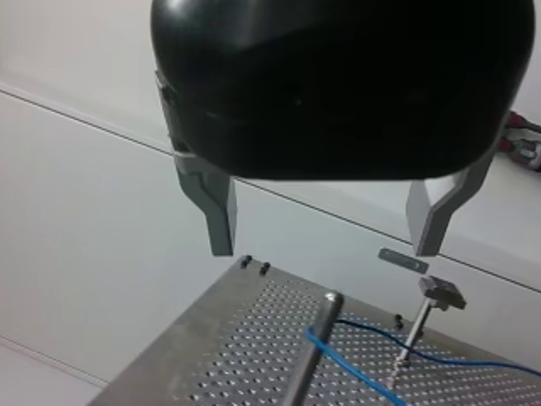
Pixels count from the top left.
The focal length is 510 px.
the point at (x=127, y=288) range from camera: 1.36 metres
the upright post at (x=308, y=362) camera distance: 0.29 metres
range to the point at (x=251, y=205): 1.23 metres
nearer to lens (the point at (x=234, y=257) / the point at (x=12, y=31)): the point at (x=234, y=257)
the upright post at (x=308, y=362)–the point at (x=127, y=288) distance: 1.15 metres
